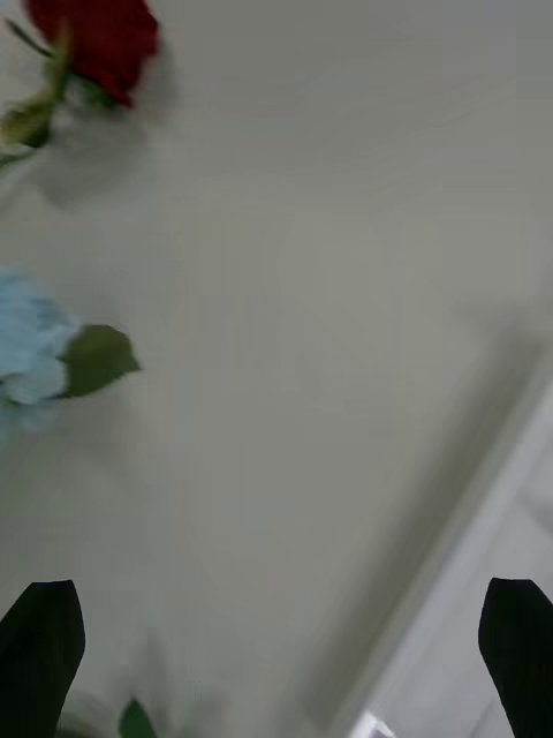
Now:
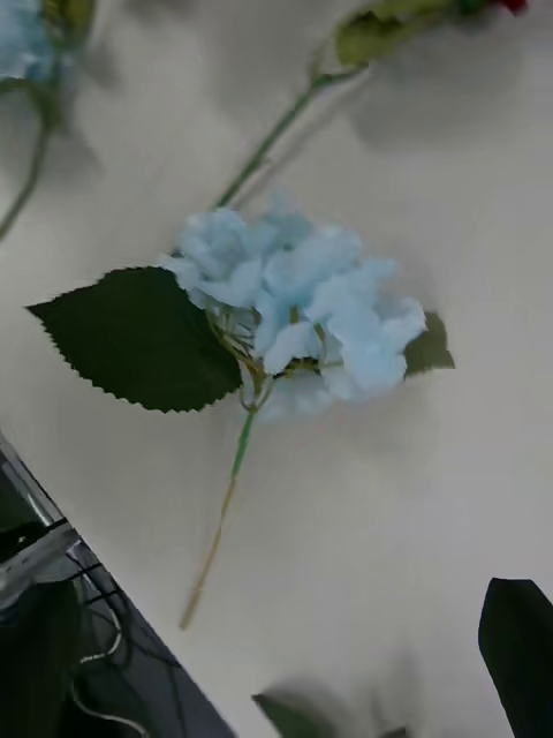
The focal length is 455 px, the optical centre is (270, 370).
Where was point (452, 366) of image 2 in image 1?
[140, 369]
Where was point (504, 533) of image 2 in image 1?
[201, 501]
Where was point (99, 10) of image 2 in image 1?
out of view
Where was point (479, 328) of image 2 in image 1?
[154, 336]
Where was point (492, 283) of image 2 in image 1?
[156, 300]
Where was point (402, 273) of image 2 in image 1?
[93, 304]
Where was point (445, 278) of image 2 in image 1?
[123, 302]
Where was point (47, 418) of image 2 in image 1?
out of view
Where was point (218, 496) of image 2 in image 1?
out of view
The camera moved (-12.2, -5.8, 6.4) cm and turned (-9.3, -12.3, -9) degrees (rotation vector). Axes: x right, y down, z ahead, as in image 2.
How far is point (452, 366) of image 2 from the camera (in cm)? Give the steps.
Same point in image 1: (140, 369)
Lens distortion: small
With the camera's turn undone = (140, 369) rotated by (9.3, 12.3, 9) degrees = (247, 283)
Parallax in x = 247 - 452 = -205 px
Pixels from centre = 247 - 270 = -23 px
Depth = (focal length * move right - pixels from centre * move ahead) / parallax = (455 * (-12.2) - (-23) * 6.4) / (-205) = (-5551 - (-147.2)) / (-205) = -5403.8 / (-205) = 26.4 cm
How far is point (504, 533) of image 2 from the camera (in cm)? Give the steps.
Same point in image 1: (201, 501)
Lens distortion: small
With the camera's turn undone = (201, 501) rotated by (9.3, 12.3, 9) degrees = (287, 419)
Parallax in x = 287 - 504 = -217 px
Pixels from centre = 287 - 270 = 17 px
Depth = (focal length * move right - pixels from centre * move ahead) / parallax = (455 * (-12.2) - 17 * 6.4) / (-217) = (-5551 - 108.8) / (-217) = -5659.8 / (-217) = 26.1 cm
